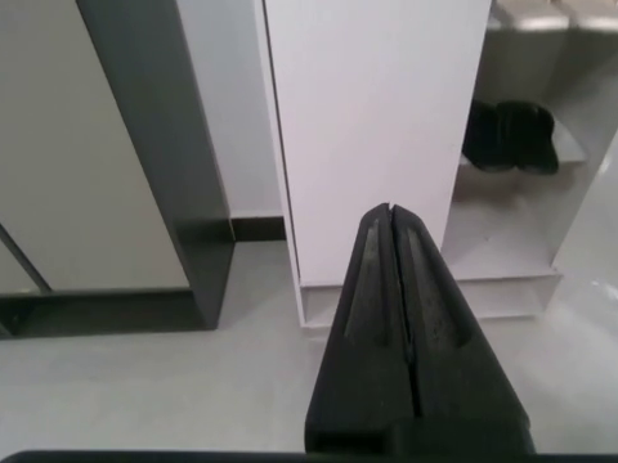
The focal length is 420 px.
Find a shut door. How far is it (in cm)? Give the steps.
Position in the image: (371, 129)
Edges: (281, 144), (461, 144)
Apparent size = 461 - 281 = 180 px
Actual size ≈ 22.9 cm
Depth = focal length × actual size / apparent size = 420 × 22.9 / 180 = 53.4 cm
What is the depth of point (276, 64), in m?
0.46
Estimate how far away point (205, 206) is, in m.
0.76
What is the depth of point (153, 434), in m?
0.67
